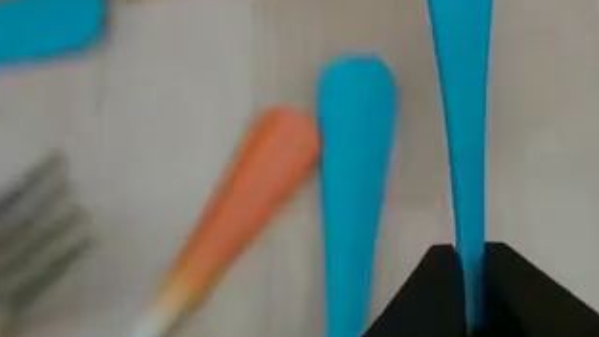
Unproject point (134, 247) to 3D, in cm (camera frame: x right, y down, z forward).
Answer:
(-3.6, 1.8, 14.7)

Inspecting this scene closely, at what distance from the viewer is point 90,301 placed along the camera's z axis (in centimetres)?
14.4

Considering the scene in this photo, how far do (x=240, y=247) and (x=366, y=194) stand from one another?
31mm

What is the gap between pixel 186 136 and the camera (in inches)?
6.07

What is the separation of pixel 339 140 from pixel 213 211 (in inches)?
1.32

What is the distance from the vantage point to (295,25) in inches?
6.35

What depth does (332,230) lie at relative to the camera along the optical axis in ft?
0.472

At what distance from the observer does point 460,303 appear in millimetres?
79

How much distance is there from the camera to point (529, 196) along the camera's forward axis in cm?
14.5

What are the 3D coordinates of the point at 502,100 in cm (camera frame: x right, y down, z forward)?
(5.2, -1.7, 15.3)

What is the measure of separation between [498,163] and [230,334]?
2.91 inches

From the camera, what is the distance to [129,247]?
0.147 meters

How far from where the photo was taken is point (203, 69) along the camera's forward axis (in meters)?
0.159

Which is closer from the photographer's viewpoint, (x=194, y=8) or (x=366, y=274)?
(x=366, y=274)

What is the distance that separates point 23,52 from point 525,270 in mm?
130
